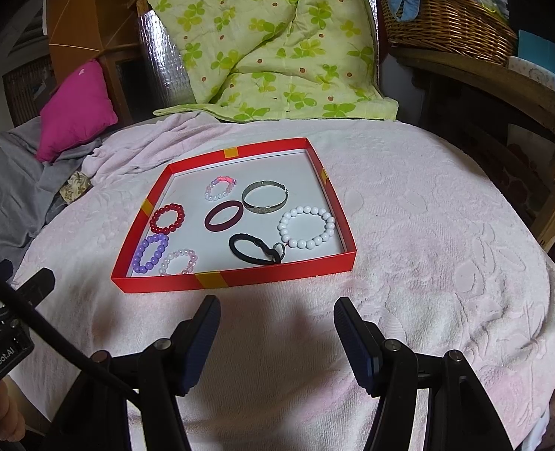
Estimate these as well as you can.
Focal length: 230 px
- distance the point at (338,282) to the point at (304,50) (inches): 32.6
- Euclidean the point at (391,181)–the point at (232,281) (inches): 11.1
- camera range to the point at (304,50) (inches): 25.9
- camera range to the point at (232,281) (inches): 8.3
- the point at (391,181) or the point at (348,266) in front: point at (348,266)
- the point at (245,249) depth value (inches): 9.9
- distant one of the point at (368,424), the point at (338,282): point at (338,282)
